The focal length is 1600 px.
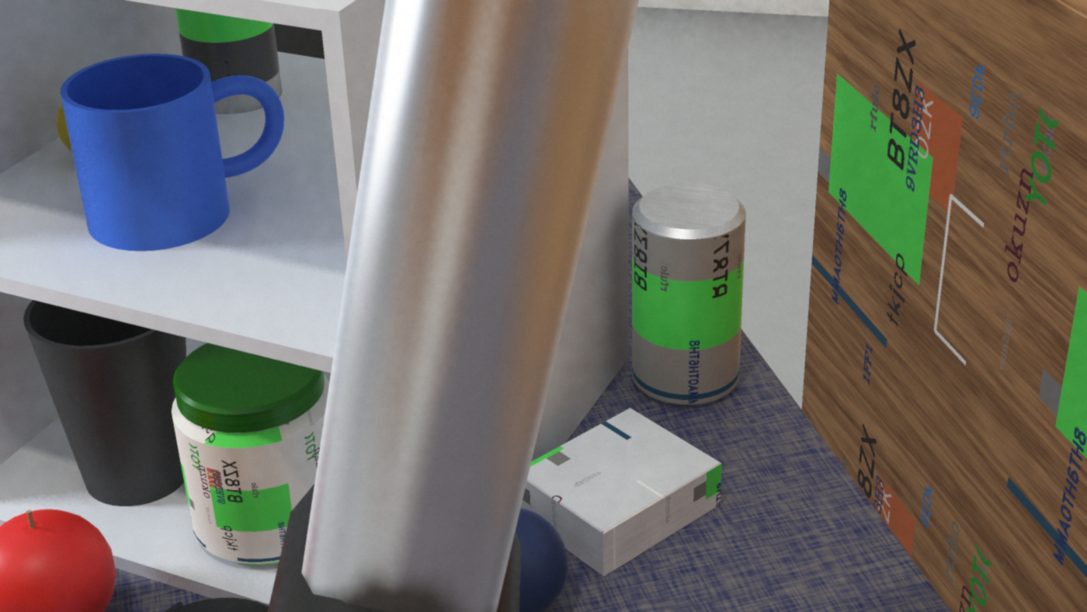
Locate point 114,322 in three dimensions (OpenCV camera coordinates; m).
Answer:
(-0.241, 0.009, 0.901)

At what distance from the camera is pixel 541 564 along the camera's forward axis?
2.572ft

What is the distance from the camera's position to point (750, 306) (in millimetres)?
2369

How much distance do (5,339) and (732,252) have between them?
1.368 feet

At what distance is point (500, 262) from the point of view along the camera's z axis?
0.432 metres

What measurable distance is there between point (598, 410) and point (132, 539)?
0.283 metres

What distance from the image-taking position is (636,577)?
33.03 inches

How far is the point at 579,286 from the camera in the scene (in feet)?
2.995

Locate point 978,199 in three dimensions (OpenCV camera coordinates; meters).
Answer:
(0.297, -0.072, 1.091)

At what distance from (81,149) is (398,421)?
0.383 m

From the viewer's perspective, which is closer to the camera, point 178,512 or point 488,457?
point 488,457

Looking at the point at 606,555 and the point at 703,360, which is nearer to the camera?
the point at 606,555

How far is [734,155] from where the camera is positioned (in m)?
2.799

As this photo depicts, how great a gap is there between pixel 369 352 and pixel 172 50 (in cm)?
59.4

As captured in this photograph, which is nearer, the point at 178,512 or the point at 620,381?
the point at 178,512

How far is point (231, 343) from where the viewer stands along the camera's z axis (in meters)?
0.733

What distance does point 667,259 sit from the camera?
91.6cm
